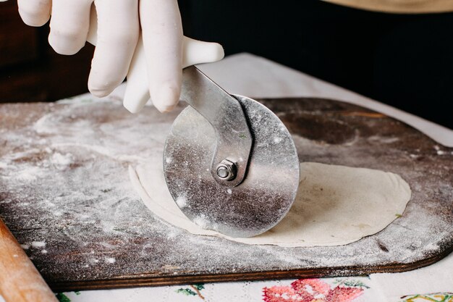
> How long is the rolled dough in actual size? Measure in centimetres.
15.5
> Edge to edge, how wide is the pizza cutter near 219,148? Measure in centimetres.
6.8
